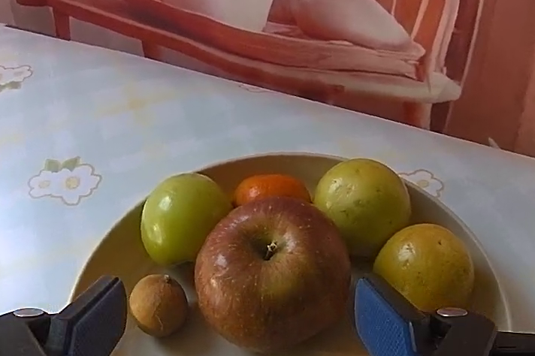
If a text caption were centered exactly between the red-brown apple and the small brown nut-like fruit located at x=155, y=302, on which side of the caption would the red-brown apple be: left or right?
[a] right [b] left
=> [a] right
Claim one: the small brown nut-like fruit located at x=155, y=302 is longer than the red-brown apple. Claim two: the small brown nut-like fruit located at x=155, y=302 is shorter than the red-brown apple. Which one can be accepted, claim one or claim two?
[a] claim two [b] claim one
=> [a] claim two
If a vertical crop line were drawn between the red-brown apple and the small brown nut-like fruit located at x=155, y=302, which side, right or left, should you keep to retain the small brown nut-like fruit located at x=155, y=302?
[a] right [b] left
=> [b] left
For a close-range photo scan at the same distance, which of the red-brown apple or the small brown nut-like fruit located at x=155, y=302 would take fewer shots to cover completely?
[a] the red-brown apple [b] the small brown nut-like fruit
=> [b] the small brown nut-like fruit
